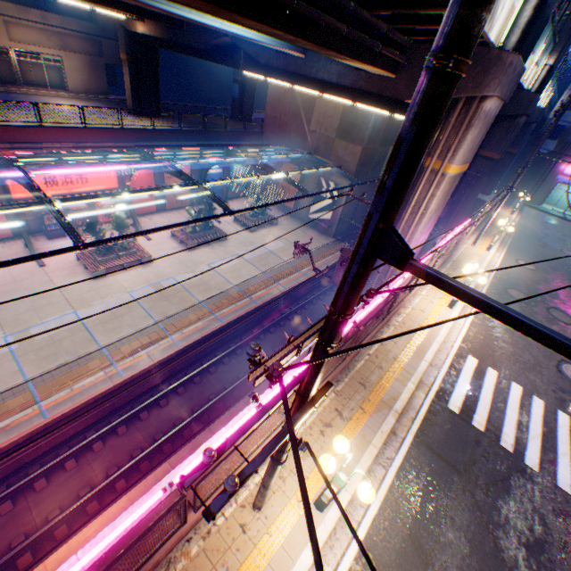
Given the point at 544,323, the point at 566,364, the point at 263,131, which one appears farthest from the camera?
the point at 263,131

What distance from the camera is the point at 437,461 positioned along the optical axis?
24.7 ft

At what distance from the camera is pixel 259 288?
21.2 metres

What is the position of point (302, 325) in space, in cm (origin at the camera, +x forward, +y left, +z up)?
(2088, -121, -290)

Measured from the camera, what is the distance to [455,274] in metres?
16.0

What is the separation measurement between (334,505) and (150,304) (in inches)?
607

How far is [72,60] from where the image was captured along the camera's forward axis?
32.3 metres

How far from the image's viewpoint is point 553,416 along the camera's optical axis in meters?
9.55

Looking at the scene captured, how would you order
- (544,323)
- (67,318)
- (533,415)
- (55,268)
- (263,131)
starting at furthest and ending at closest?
(263,131) → (55,268) → (67,318) → (544,323) → (533,415)

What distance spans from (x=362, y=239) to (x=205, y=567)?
6295mm

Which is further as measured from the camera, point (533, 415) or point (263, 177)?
point (263, 177)

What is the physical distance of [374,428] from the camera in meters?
7.67

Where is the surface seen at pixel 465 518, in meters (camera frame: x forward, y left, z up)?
(6.59, -4.15, -5.38)

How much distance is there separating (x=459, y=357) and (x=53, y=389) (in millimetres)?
17098

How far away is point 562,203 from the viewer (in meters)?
36.7

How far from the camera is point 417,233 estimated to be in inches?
612

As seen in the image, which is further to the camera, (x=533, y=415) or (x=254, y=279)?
(x=254, y=279)

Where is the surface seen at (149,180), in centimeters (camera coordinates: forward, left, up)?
(2477, 1180, 909)

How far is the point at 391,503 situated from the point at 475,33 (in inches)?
323

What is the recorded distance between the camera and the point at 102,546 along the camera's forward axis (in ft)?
14.4

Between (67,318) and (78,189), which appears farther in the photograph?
(78,189)

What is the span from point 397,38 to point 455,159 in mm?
5541

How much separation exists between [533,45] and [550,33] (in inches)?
315
